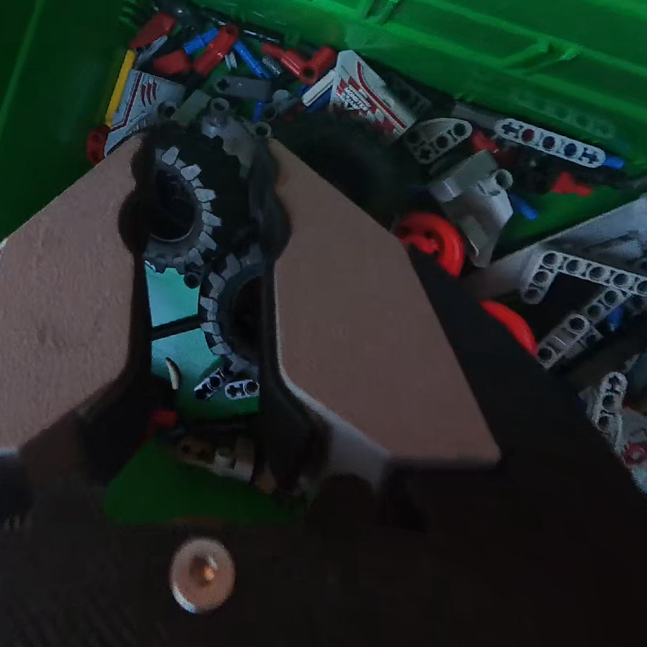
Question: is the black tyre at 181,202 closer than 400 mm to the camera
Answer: Yes.

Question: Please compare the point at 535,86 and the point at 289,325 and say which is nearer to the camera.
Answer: point at 289,325

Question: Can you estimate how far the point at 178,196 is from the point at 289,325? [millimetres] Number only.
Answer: 100

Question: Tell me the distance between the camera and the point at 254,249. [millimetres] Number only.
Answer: 185

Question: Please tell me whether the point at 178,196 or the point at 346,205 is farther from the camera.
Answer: point at 178,196

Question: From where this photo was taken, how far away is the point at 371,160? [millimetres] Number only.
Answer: 193

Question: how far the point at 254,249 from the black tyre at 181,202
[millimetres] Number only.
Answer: 31

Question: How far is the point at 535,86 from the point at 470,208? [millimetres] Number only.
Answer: 53

